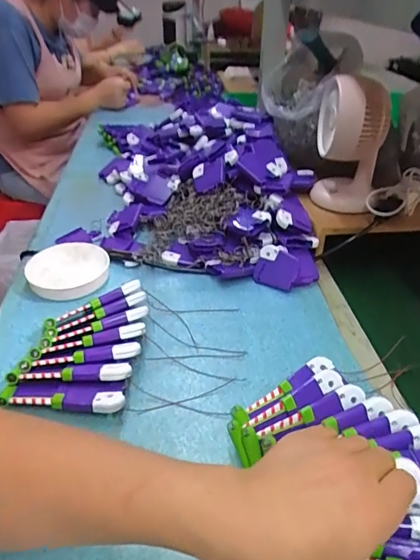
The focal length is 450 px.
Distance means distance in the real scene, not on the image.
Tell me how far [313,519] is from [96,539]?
0.128 meters

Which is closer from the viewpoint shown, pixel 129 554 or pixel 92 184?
pixel 129 554

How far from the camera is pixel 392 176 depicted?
2.281 feet

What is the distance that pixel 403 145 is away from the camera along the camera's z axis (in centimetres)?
72.7

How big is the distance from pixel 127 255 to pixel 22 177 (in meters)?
1.001

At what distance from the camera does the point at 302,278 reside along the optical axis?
0.597 m

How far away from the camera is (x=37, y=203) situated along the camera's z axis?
1.555 metres

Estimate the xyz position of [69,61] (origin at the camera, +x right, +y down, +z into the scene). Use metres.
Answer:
(-0.494, -0.770, 1.568)

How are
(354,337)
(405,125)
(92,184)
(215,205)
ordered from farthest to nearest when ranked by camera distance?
(92,184), (405,125), (215,205), (354,337)

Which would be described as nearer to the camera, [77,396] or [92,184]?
[77,396]

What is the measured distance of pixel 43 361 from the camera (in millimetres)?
458

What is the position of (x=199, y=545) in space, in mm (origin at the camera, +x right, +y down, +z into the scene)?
(-5, 138, 231)

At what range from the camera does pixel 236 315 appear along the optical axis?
0.557 m

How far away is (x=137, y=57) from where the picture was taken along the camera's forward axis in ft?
7.154

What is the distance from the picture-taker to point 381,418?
0.374 meters

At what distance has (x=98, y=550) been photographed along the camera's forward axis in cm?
32.6

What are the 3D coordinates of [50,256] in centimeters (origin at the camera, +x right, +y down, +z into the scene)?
(-22.6, -3.3, 63.2)

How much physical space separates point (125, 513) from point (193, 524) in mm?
41

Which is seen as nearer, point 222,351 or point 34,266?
point 222,351

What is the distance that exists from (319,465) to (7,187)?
153.6cm

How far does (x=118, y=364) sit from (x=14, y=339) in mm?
157

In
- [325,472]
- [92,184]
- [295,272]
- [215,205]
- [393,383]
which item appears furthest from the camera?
[92,184]

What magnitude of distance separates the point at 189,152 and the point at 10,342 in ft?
1.581
